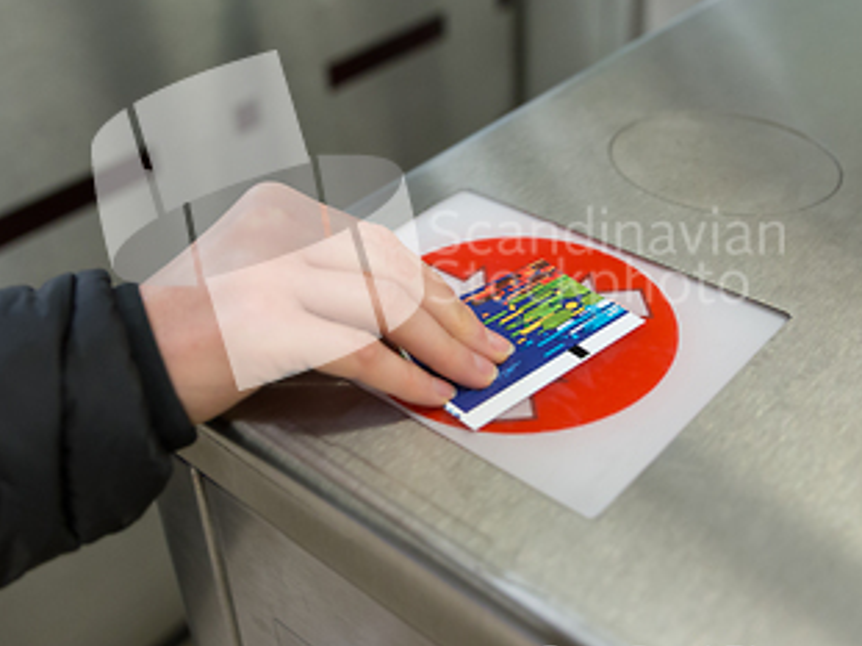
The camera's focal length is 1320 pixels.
[request] Which lies at the greater depth: the colorful travel card seen at 539,334 or the circular metal disc on counter?
(A) the circular metal disc on counter
(B) the colorful travel card
[reply] A
[request] How long do you think the circular metal disc on counter is?
(A) 11.1 cm
(B) 6.8 cm
[reply] A
[request] how far between the colorful travel card seen at 539,334 and the circular metal disc on counter seen at 724,162
(A) 8.8 cm
(B) 16.2 cm
[reply] B
